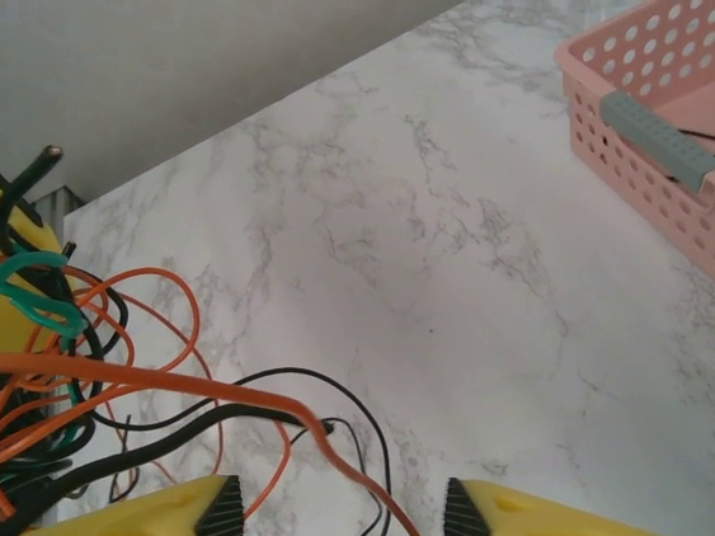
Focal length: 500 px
To center the pink basket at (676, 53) on the gripper's axis, what sideways and vertical motion is required?

right: 0.228m; up: 0.081m

fingertips to the pink basket, forward component along the tool axis only?

0.319m

